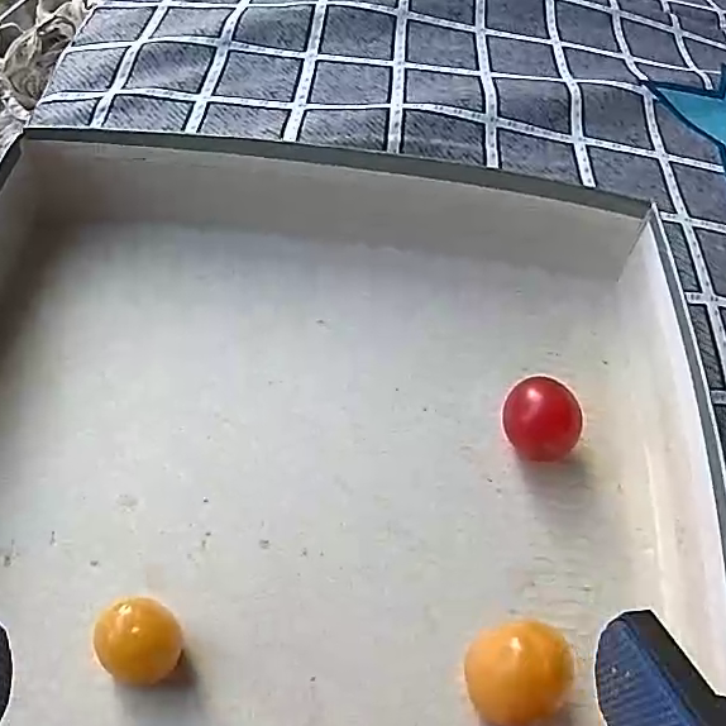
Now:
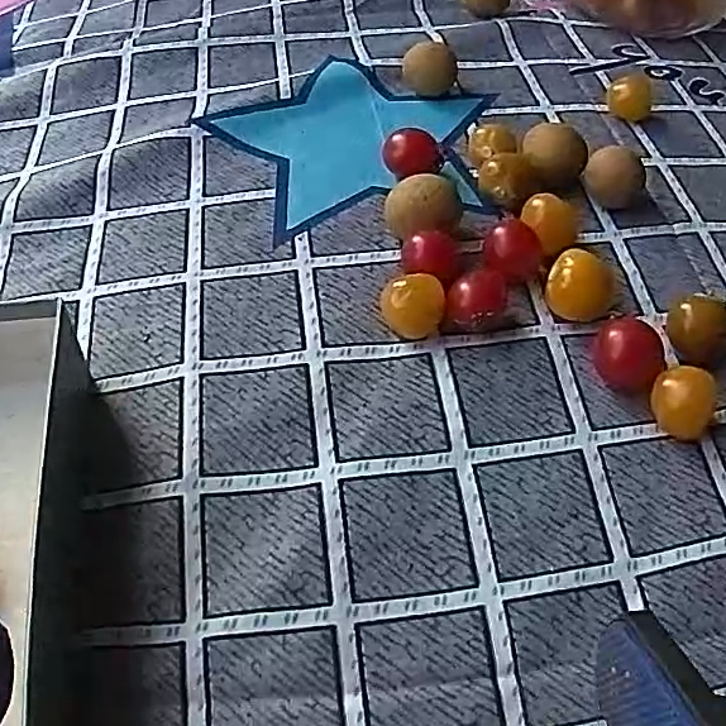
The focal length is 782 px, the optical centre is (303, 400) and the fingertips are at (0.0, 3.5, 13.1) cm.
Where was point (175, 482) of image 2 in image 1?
[720, 392]
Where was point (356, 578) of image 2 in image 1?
out of view
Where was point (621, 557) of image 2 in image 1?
out of view
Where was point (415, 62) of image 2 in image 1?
out of view
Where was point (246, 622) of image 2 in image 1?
out of view
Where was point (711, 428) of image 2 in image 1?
out of view
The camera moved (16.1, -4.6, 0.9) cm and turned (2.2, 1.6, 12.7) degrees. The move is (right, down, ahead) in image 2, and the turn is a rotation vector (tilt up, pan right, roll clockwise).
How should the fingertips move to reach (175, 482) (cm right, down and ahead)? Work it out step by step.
Same point in image 1: (720, 392)
Lens distortion: too large to triangulate
Depth ≈ 22.1 cm
Right of the camera = (x − centre x) × depth / focal length = (175 − 303) × 22.1 / 782 = -3.6 cm
Down from the camera = (y − centre y) × depth / focal length = (482 − 400) × 22.1 / 782 = 2.3 cm
From the fingertips = (right, down, depth) − fingertips = (-3.6, 2.3, 22.1) − (0.0, 3.5, 13.1) = (-3.6, -1.2, 9.0) cm
Is that point where the fingertips would close? no
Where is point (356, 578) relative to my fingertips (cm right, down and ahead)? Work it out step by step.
Same point in image 1: out of view, so can't triangulate
Depth ≈ 20.2 cm
Right of the camera = (x − centre x) × depth / focal length = (356 − 303) × 20.2 / 782 = 1.4 cm
Down from the camera = (y − centre y) × depth / focal length = (578 − 400) × 20.2 / 782 = 4.6 cm
From the fingertips = (right, down, depth) − fingertips = (1.4, 4.6, 20.2) − (0.0, 3.5, 13.1) = (1.4, 1.1, 7.1) cm
Is that point where the fingertips would close? no
